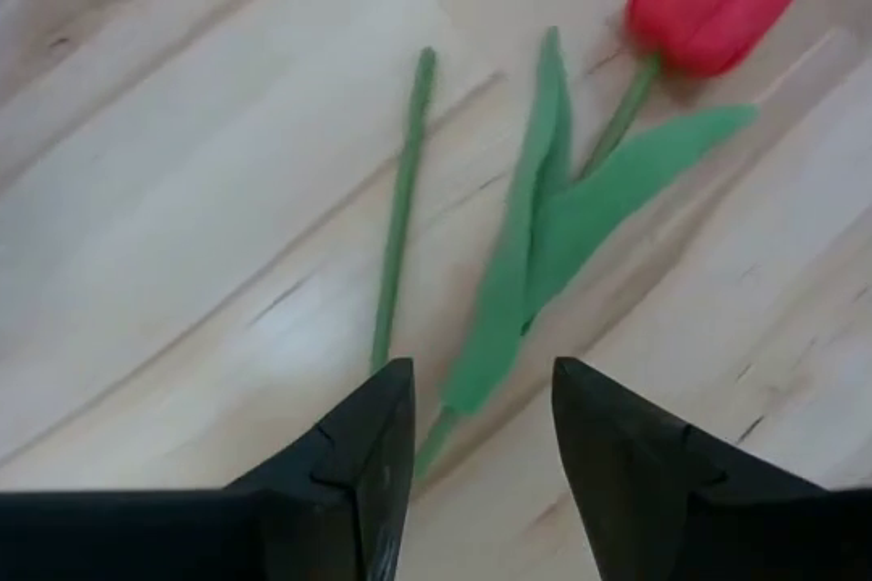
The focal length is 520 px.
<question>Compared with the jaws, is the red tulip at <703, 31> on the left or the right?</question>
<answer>Right</answer>
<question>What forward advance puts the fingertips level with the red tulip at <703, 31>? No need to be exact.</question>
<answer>5 centimeters</answer>
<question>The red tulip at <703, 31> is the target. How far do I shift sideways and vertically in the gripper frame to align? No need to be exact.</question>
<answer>6 centimeters right; 7 centimeters up</answer>
